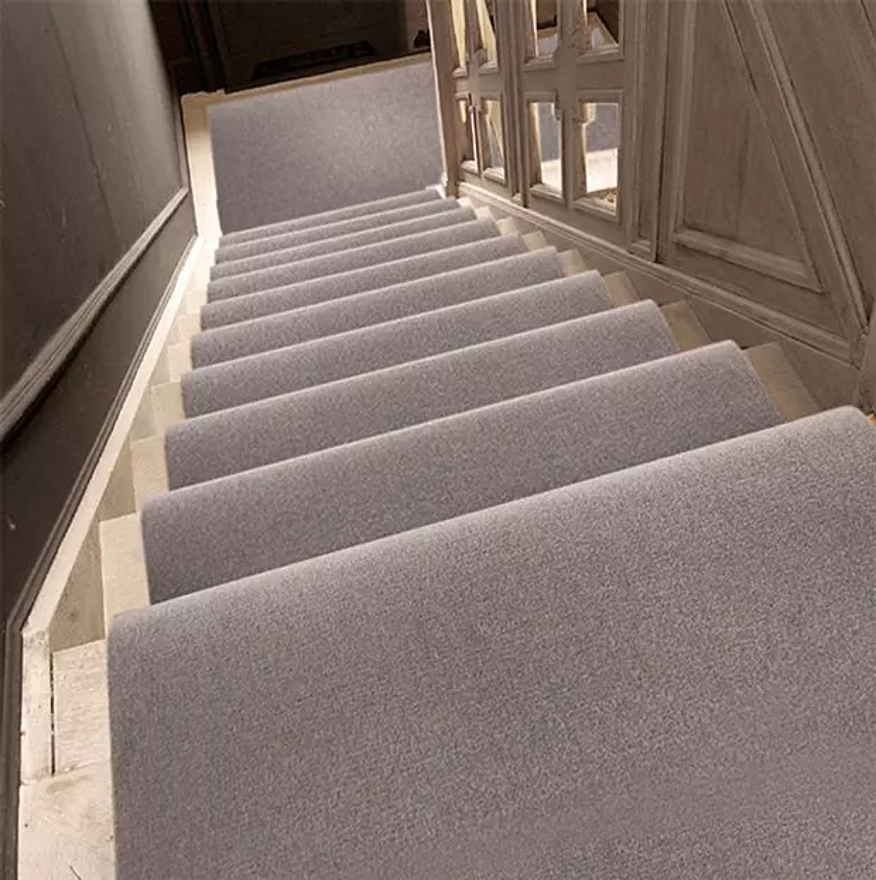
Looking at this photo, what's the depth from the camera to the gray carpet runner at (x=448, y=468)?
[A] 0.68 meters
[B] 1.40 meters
[B]
